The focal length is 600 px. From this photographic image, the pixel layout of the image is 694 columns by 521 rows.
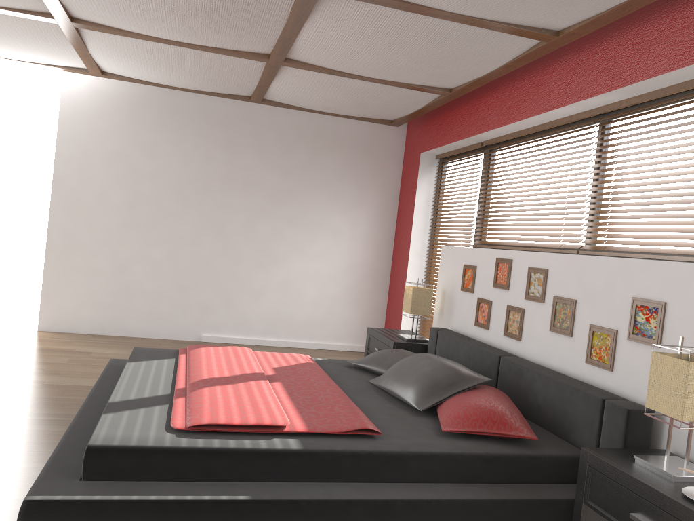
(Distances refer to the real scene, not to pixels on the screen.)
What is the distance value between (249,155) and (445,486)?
4321mm

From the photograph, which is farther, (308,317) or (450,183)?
(308,317)

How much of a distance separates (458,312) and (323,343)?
212cm

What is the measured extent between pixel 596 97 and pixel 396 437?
2.22 m

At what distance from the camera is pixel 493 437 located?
276 cm

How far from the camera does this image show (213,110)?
5.92 m

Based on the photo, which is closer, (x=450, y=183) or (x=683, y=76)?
(x=683, y=76)

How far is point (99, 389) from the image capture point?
326cm

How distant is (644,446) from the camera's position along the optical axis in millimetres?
2530

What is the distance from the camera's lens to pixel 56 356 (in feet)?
15.4

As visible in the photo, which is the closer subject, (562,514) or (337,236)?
(562,514)

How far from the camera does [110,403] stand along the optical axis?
8.67 feet

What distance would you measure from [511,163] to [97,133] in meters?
3.78

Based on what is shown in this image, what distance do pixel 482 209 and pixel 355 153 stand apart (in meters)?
1.80

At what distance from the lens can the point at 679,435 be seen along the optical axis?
2.47 metres

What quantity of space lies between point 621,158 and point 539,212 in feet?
2.77

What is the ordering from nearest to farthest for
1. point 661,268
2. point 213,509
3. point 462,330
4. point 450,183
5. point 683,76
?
point 213,509 < point 661,268 < point 683,76 < point 462,330 < point 450,183

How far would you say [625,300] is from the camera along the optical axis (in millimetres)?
2846

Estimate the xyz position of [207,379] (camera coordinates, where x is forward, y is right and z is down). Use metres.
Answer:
(3.04, -0.71, 0.60)

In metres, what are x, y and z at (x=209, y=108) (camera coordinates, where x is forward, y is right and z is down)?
(5.91, -1.36, -1.49)

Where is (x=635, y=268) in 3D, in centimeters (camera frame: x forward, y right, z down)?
(280, 135, 4)

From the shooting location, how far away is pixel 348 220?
6322mm

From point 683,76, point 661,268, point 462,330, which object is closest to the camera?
point 661,268
